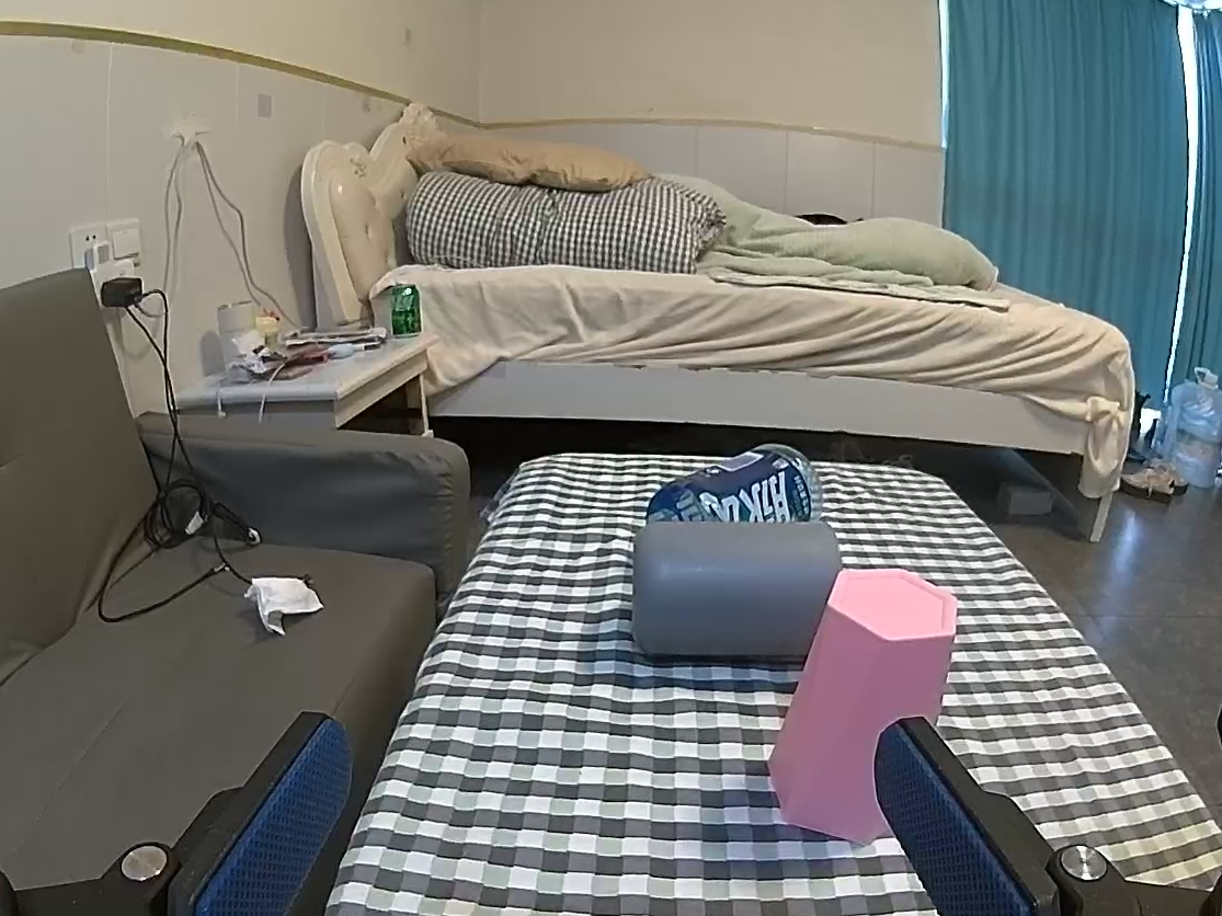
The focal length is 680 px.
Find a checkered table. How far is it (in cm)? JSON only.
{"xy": [636, 879], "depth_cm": 22.7}
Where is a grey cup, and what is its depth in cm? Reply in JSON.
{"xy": [733, 588], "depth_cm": 32.1}
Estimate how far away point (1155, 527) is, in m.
1.659
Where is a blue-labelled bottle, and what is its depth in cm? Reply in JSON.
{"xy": [733, 496], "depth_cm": 39.4}
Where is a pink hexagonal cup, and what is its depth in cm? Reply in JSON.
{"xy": [860, 703], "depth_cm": 21.9}
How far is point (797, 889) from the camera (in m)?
0.220
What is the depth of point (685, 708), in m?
0.316
